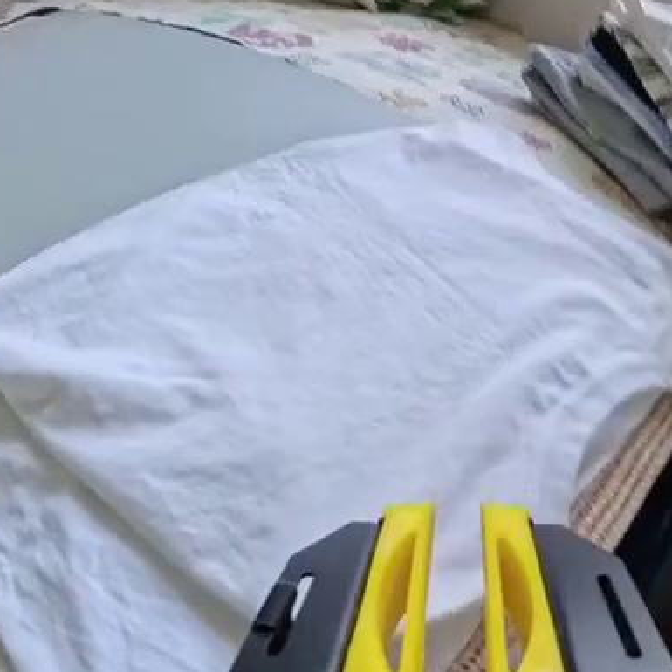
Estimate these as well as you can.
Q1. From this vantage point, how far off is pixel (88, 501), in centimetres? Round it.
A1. 23 centimetres or so.

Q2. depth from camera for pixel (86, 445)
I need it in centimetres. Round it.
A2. I'd say 25 centimetres.

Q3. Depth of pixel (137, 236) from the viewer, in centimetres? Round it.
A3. Estimated at 38 centimetres.

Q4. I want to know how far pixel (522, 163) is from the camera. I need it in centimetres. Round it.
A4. About 58 centimetres.

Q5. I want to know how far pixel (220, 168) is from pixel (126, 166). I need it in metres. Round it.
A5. About 0.09 metres, straight-line.

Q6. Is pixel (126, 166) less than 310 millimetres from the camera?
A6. No.

